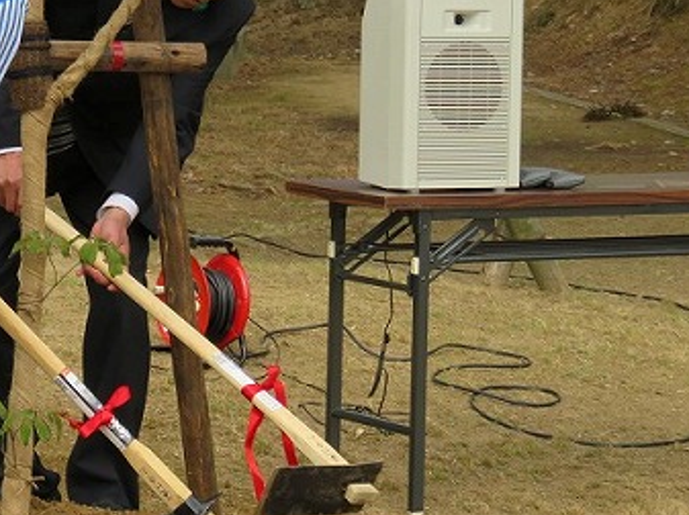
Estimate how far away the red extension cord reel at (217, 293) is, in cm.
538.3
